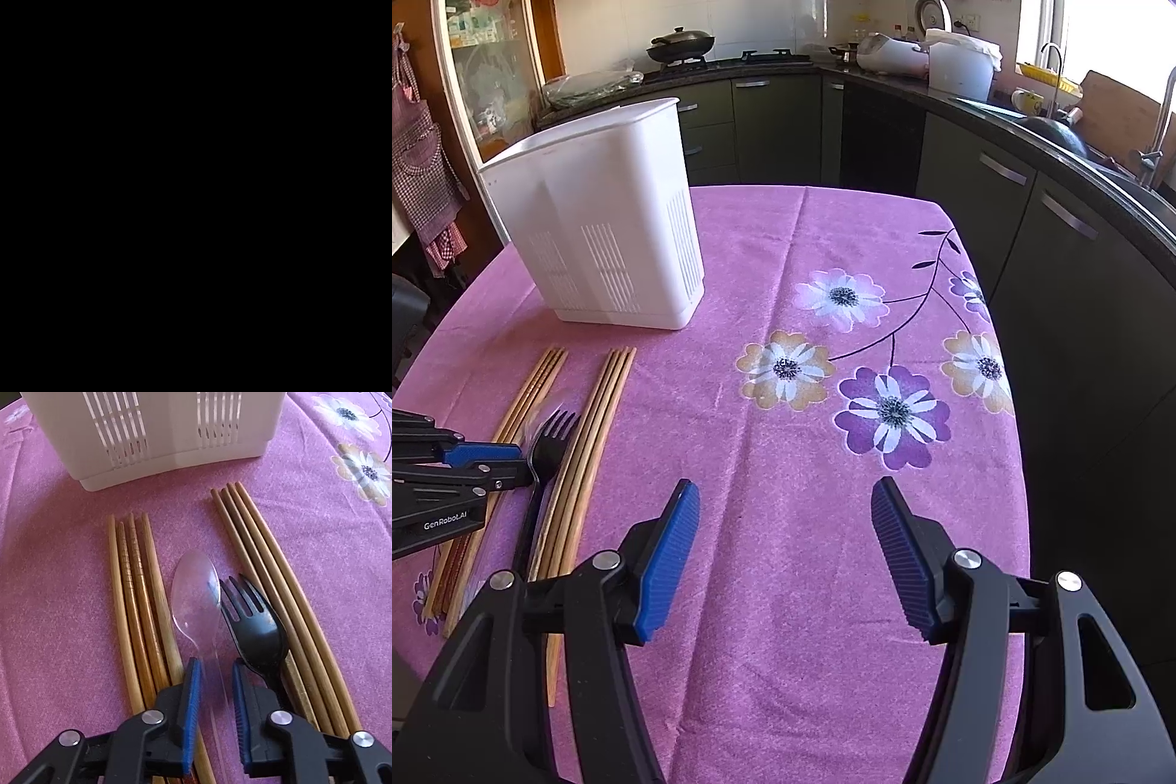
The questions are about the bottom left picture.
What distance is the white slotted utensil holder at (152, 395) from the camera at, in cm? 10.5
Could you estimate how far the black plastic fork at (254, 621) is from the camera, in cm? 12.8
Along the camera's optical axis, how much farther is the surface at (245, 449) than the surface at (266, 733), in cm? 8.8
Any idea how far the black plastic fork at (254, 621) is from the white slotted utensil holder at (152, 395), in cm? 12.4
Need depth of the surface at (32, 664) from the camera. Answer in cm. 13.2
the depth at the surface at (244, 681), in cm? 9.6
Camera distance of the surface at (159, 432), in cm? 13.1
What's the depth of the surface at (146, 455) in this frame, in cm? 14.6
